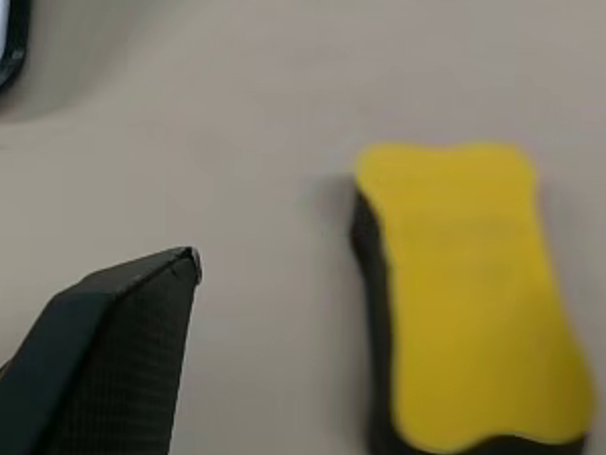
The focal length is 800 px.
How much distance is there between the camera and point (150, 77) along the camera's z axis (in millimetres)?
215

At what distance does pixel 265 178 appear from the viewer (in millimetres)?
196

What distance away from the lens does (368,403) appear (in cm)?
16.0

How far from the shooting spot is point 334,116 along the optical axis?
0.686 ft

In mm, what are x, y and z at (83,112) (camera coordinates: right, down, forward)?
(-55, -29, 207)

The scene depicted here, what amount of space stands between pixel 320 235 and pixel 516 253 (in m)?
0.05

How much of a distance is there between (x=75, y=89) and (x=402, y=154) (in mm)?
90

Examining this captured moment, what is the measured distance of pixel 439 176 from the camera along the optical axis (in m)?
0.17

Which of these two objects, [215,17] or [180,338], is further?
[215,17]

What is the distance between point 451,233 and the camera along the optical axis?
164 millimetres

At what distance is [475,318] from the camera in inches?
5.96

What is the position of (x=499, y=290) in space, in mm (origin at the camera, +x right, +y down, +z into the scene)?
(39, 12, 156)

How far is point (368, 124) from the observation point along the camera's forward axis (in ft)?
0.68

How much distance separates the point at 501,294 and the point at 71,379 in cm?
10.4

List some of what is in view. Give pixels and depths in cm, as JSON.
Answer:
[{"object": "eraser", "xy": [465, 314], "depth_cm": 15.2}]

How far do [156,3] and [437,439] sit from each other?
0.15 m

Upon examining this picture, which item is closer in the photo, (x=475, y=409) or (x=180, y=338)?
(x=180, y=338)
